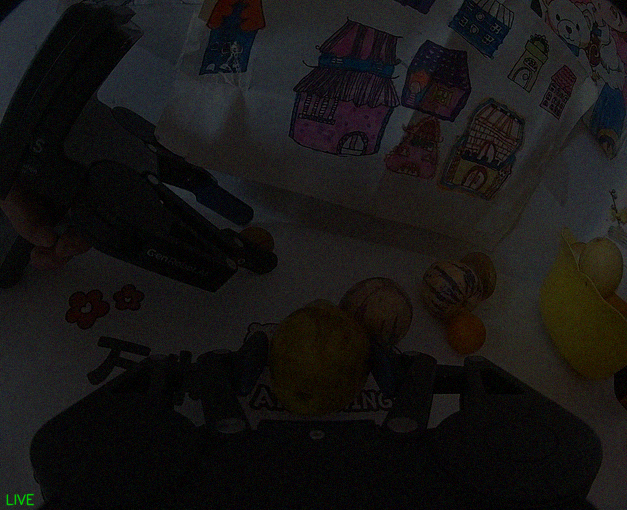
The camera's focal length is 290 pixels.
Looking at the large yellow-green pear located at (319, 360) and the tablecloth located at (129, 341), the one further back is the tablecloth.
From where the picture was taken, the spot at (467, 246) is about 30.1cm away.
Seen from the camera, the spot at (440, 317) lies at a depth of 22.6cm.
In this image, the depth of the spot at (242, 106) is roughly 19.3cm.
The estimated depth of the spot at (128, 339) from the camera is 14.0cm.
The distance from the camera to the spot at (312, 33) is 15.9cm.
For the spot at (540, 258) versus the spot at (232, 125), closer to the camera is the spot at (232, 125).
